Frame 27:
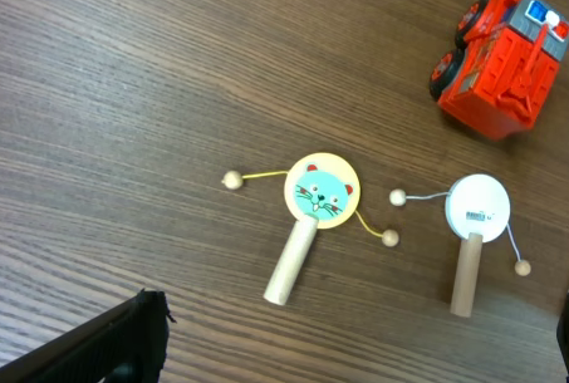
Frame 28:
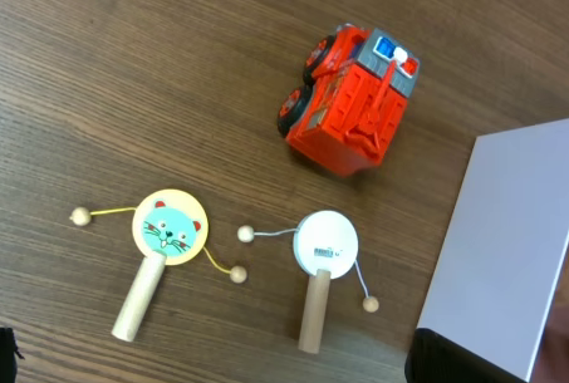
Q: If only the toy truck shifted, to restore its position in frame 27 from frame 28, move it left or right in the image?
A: right
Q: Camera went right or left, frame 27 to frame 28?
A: right
